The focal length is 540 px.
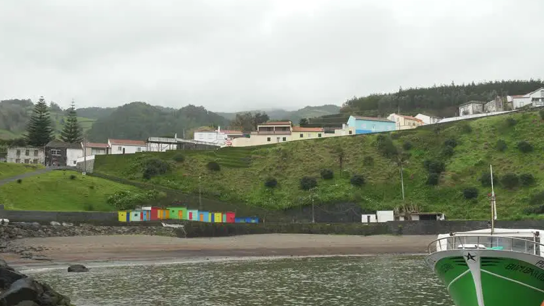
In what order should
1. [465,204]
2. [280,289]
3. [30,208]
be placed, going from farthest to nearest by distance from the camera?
[465,204]
[30,208]
[280,289]

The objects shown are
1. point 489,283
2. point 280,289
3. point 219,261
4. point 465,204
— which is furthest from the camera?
point 465,204

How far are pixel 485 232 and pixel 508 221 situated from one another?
175ft

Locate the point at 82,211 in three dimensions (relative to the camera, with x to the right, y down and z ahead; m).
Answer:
(-22.13, 6.83, 63.33)

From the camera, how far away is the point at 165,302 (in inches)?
933

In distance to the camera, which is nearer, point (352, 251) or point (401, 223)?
point (352, 251)

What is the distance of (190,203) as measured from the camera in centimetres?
7668

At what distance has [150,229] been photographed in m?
58.6

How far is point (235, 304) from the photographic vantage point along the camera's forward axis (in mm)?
23097

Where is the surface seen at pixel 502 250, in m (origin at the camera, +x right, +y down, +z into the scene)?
(6.86, 2.91, 16.03)

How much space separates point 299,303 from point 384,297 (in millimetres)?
4159

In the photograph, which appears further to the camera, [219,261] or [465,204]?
[465,204]

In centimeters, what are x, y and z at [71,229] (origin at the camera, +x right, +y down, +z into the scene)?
(-2028, 776, 5482)

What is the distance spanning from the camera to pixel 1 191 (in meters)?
65.5

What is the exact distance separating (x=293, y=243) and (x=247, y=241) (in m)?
4.79

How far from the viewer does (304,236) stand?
61.7 meters

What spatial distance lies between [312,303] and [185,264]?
710 inches

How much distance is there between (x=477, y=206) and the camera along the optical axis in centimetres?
7605

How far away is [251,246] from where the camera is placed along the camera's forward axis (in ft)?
170

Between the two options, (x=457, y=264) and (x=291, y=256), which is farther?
(x=291, y=256)

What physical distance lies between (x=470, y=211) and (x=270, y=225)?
3003 cm

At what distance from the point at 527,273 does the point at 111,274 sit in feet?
81.3

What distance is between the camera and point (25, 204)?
63.9 metres
